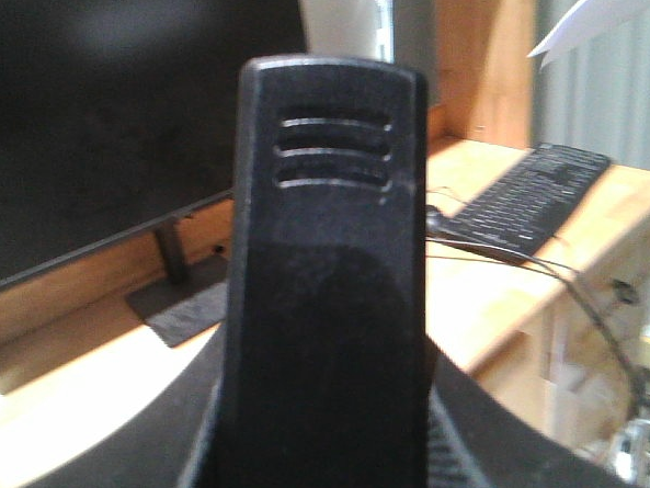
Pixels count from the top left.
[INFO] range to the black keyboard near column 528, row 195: 88.7 cm.
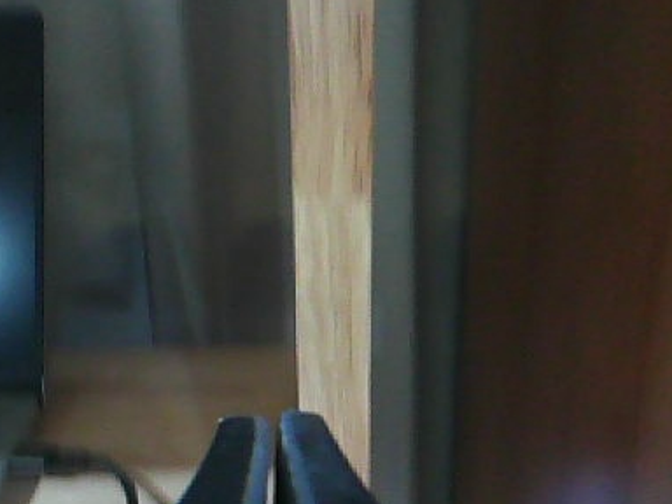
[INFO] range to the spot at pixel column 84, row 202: 57.4 cm.
